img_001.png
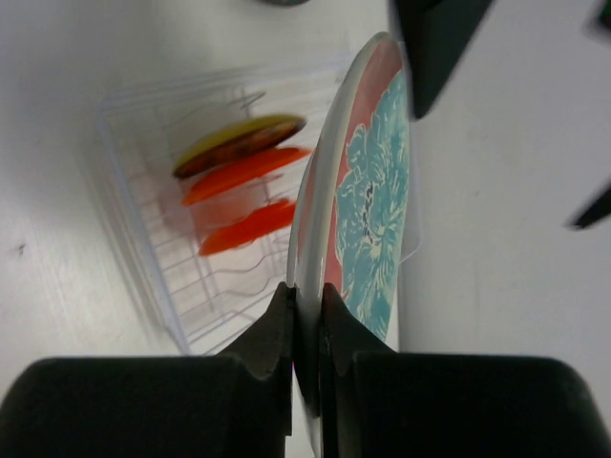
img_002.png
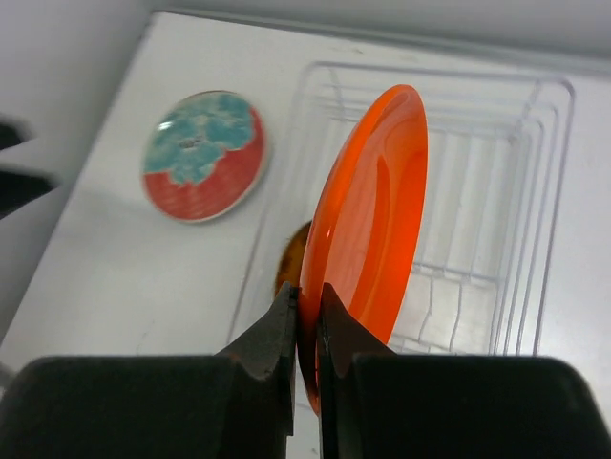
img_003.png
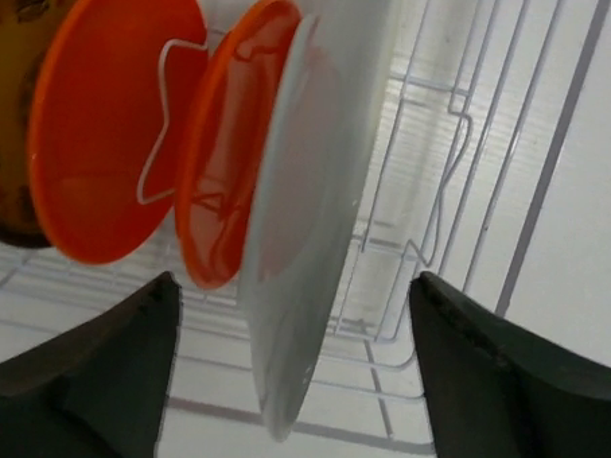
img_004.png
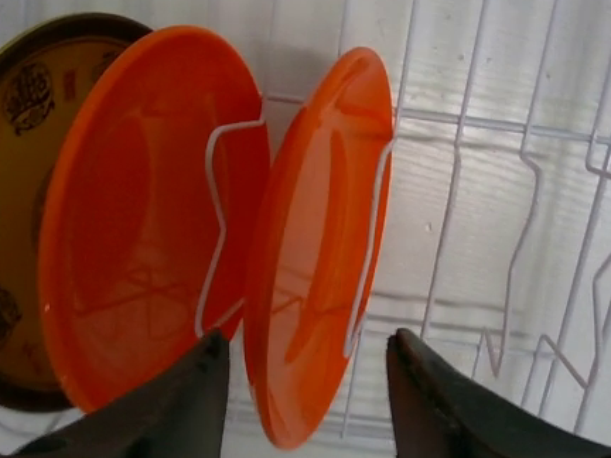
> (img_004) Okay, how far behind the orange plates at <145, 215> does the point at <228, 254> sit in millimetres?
44 mm
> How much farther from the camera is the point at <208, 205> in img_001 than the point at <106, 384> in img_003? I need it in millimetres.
372 mm
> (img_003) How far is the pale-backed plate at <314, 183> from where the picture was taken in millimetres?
153 mm
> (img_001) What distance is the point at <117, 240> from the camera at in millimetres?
401 mm
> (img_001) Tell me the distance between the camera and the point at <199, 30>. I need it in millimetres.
418 mm
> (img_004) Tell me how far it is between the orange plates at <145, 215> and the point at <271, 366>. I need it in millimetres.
66 mm
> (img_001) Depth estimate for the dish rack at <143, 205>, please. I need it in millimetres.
413 mm
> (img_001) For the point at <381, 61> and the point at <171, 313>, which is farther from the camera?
the point at <171, 313>
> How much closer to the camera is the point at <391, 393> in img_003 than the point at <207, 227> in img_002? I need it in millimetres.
176 mm
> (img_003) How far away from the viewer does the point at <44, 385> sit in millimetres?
74 mm
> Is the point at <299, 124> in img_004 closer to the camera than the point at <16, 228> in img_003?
yes
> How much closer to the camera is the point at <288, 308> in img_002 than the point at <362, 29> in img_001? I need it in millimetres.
479 mm
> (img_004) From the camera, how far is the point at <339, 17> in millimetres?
272 mm
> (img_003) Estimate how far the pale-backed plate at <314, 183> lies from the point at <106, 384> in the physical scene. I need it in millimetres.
81 mm
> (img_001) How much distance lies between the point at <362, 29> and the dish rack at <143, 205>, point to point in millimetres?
432 mm
